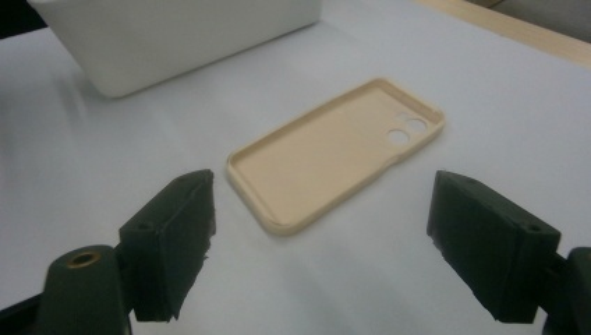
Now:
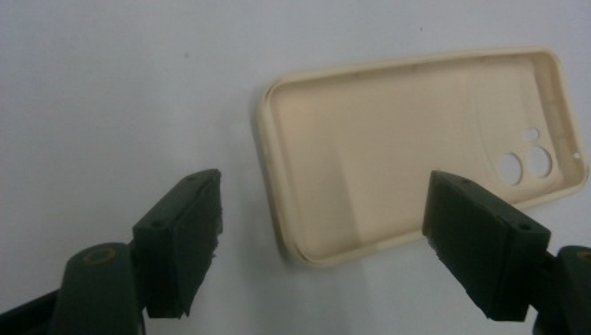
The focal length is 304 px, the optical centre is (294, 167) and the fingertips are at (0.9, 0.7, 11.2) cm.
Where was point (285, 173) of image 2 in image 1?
[256, 195]
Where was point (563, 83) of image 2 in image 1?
[399, 85]
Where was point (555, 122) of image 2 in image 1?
[412, 104]
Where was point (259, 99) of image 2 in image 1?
[225, 167]
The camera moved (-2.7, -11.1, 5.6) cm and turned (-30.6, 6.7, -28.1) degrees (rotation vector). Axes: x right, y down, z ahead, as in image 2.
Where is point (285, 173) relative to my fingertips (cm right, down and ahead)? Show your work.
Match in image 1: (256, 195)
Lens distortion: small
Corrected for the turn = (256, 195) rotated by (30.6, -6.7, 28.1) degrees = (247, -7)
Disparity in y = -7 - 173 = -180 px
Pixels from centre = -7 - 167 = -174 px
Depth = (focal length * move down - pixels from centre * move ahead) / disparity = (304 * (-11.1) - (-174) * 5.6) / (-180) = (-3374.4 - (-974.4)) / (-180) = -2400 / (-180) = 13.3 cm
Right of the camera = (x - centre x) * depth / focal length = (285 - 294) * 13.3 / 304 = -0.4 cm
Down from the camera = (y - centre y) * depth / focal length = (173 - 167) * 13.3 / 304 = 0.3 cm
From the fingertips = (right, down, depth) - fingertips = (-0.4, 0.3, 13.3) - (0.9, 0.7, 11.2) = (-1.3, -0.4, 2.1) cm
Would the fingertips close on that exact spot? no
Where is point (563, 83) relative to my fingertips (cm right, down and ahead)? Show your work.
Match in image 1: (399, 85)
Lens distortion: small
Corrected for the turn = (399, 85) rotated by (30.6, -6.7, 28.1) degrees = (462, -47)
Disparity in y = -47 - 83 = -130 px
Pixels from centre = -47 - 167 = -214 px
Depth = (focal length * move down - pixels from centre * move ahead) / disparity = (304 * (-11.1) - (-214) * 5.6) / (-130) = (-3374.4 - (-1198.4)) / (-130) = -2176 / (-130) = 16.7 cm
Right of the camera = (x - centre x) * depth / focal length = (563 - 294) * 16.7 / 304 = 14.8 cm
Down from the camera = (y - centre y) * depth / focal length = (83 - 167) * 16.7 / 304 = -4.6 cm
From the fingertips = (right, down, depth) - fingertips = (14.8, -4.6, 16.7) - (0.9, 0.7, 11.2) = (13.9, -5.3, 5.5) cm
Would the fingertips close on that exact spot? no
